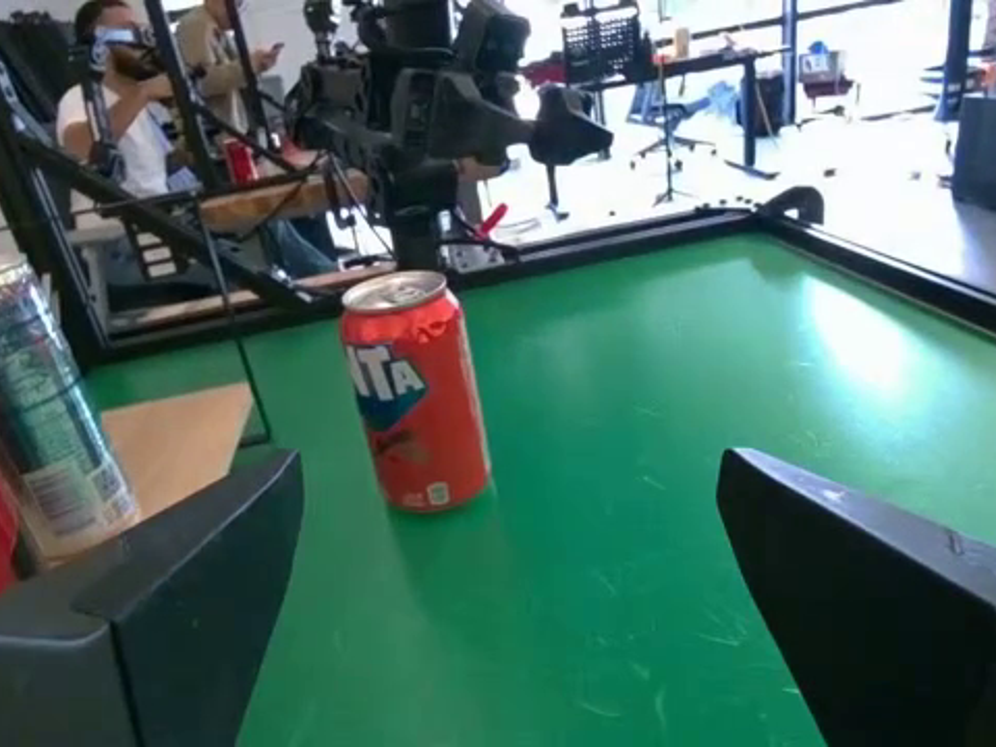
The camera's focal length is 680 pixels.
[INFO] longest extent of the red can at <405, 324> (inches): 5.0
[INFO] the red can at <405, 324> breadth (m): 0.063
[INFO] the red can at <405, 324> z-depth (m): 0.329
